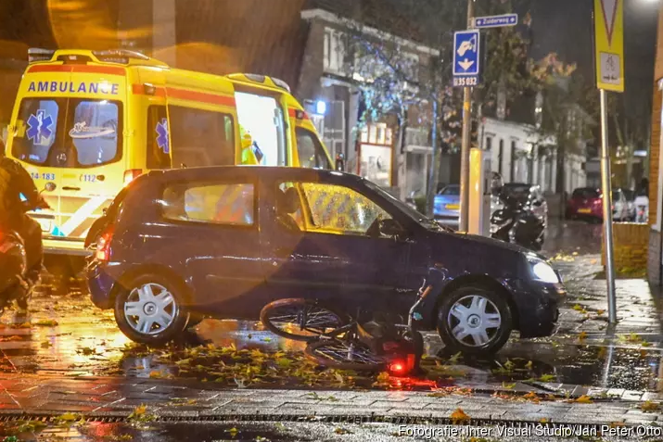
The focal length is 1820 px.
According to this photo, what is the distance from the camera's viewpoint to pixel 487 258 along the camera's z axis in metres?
16.0

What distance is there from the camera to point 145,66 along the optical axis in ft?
77.0

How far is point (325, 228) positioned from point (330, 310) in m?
1.05

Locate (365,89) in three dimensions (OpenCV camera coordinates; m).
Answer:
(1.08, -4.14, 57.04)

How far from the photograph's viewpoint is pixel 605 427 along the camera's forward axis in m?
11.0

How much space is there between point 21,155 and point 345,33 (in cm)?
3212

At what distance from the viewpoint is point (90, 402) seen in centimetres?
1209

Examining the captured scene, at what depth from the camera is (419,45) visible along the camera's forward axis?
58.4 metres

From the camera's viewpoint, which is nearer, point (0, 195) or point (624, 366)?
point (624, 366)

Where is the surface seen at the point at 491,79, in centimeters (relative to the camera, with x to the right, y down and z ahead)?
(501, -443, 5667)

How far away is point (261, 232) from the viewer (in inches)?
636

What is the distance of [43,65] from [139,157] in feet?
5.83

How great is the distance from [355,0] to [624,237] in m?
24.9

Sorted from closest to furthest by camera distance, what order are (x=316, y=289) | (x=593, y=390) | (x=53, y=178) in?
(x=593, y=390) < (x=316, y=289) < (x=53, y=178)

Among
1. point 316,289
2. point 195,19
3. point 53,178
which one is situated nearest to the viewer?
point 316,289

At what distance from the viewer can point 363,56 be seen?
55543 mm

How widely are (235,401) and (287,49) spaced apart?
4146cm

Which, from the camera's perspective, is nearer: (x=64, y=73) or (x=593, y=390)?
(x=593, y=390)

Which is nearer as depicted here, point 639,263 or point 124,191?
point 124,191

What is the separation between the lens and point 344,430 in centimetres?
1094

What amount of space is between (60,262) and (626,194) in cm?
4800

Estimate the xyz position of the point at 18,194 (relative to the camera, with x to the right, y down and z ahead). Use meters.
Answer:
(-3.47, -0.30, 20.09)

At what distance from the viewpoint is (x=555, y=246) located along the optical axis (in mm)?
44183
